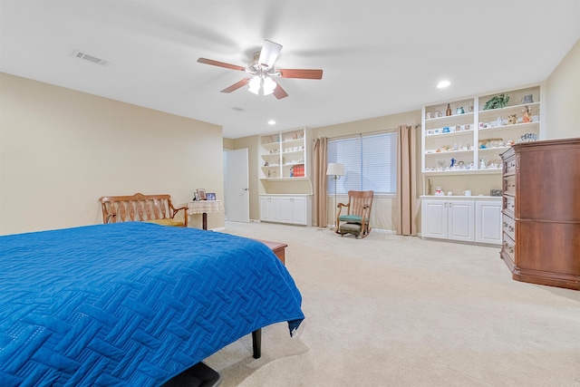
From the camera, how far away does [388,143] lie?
5.43m

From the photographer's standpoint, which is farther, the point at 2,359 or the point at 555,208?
the point at 555,208

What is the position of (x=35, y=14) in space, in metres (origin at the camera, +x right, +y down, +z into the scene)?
(-2.18, -1.54, 2.15)

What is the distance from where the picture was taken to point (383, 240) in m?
4.70

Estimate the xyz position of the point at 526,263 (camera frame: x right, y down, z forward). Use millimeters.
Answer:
(2502, 740, 2664)

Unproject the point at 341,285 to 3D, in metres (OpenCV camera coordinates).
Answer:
(0.53, 0.96, 2.61)

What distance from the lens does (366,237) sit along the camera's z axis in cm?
498

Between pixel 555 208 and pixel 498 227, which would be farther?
pixel 498 227

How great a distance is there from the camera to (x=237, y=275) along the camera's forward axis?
4.17 feet

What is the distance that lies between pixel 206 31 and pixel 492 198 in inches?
182

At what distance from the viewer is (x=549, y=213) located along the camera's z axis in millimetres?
2547

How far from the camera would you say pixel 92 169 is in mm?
3975

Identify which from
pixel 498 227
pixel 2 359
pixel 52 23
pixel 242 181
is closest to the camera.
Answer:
pixel 2 359

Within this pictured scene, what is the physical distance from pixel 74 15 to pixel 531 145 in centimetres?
452

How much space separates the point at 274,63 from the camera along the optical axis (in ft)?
9.43

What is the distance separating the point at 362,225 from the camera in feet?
16.4

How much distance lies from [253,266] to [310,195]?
515cm

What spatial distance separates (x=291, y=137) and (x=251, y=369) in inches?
231

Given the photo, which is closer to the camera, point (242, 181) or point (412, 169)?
point (412, 169)

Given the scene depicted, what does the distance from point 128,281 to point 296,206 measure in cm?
560

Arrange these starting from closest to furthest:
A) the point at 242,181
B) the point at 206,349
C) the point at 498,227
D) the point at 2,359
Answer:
the point at 2,359 < the point at 206,349 < the point at 498,227 < the point at 242,181

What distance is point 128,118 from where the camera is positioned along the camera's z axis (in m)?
4.38

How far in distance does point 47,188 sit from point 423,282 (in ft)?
16.4
